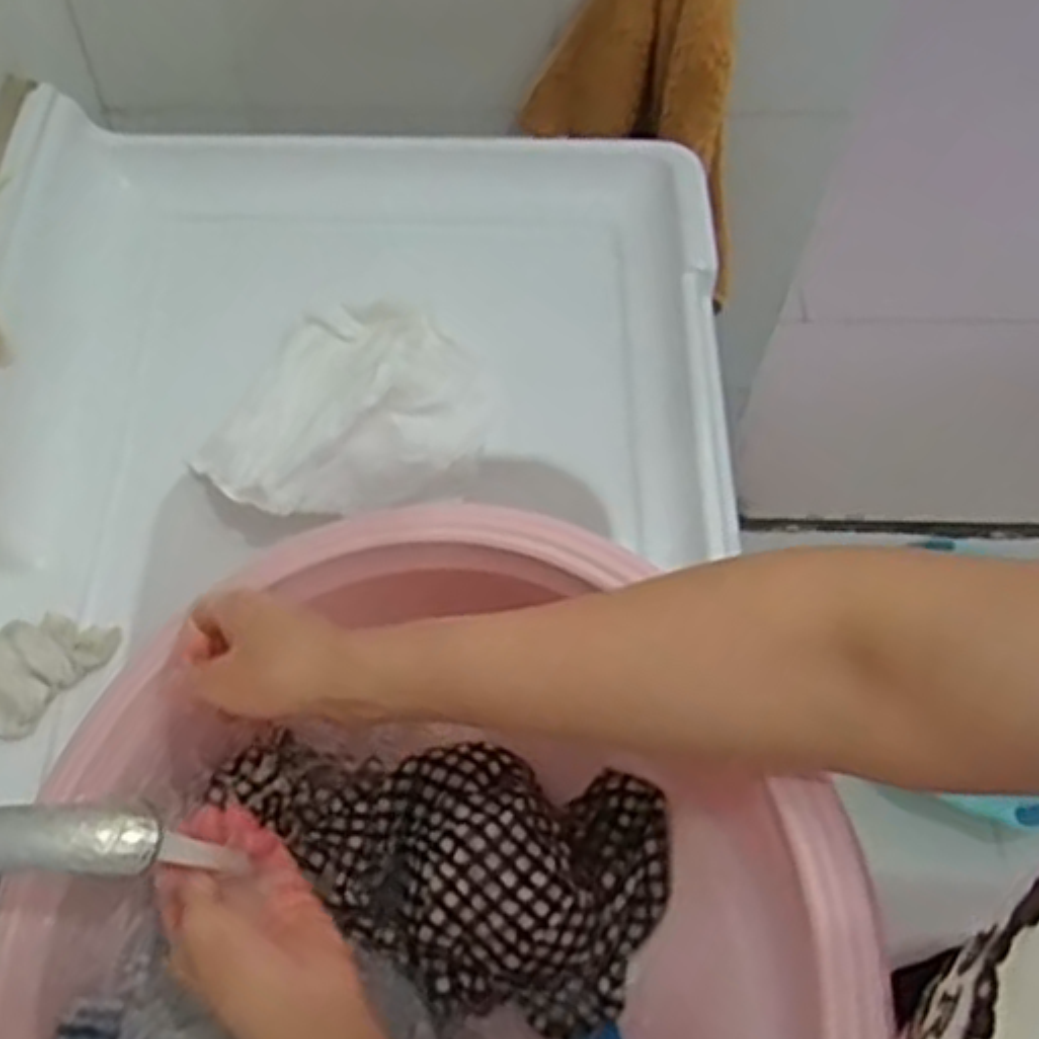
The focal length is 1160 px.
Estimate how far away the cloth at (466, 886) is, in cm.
55.7
